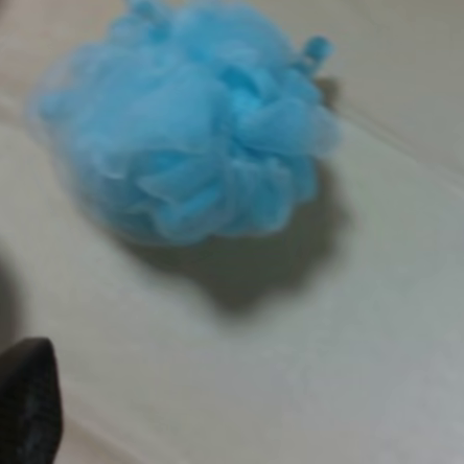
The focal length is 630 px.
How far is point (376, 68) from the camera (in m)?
0.448
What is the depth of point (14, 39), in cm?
39.4
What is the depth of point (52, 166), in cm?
37.6
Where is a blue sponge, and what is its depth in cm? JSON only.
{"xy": [188, 119], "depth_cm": 28.1}
